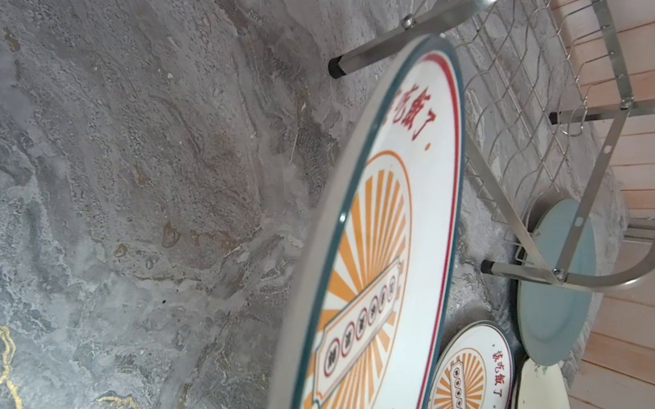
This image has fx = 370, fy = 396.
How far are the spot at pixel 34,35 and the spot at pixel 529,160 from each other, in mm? The real-world distance between the spot at pixel 34,35 and the spot at pixel 529,160 is approximately 563 millimetres.
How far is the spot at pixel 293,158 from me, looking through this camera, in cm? From where the picture was taken, the spot at pixel 293,158 is about 31.0 centimetres away.
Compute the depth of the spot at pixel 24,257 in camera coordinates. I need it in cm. In this image, the depth of the spot at pixel 24,257 is roughly 19.3 centimetres.
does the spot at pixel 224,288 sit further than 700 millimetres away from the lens no
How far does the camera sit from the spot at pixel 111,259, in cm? The distance from the camera to the spot at pixel 111,259 is 22.4 centimetres.
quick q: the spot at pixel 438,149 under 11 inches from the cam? yes
